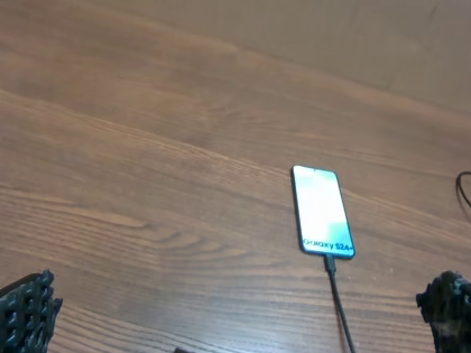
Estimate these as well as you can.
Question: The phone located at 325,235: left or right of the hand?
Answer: Horizontally, the phone located at 325,235 is offset from the gripper to the right.

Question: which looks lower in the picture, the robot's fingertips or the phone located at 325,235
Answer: In the picture, the robot's fingertips appear lower than the phone located at 325,235.

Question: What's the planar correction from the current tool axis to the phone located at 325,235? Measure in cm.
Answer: To center the phone located at 325,235 on the tool axis, the gripper moves 13.3cm right and 23.4cm down.

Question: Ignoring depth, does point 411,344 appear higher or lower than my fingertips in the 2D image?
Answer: In the 2D image, point 411,344 appears lower than the fingertips.

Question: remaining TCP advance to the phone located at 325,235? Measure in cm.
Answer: To be level with the phone located at 325,235, the gripper must still advance 33.6cm.

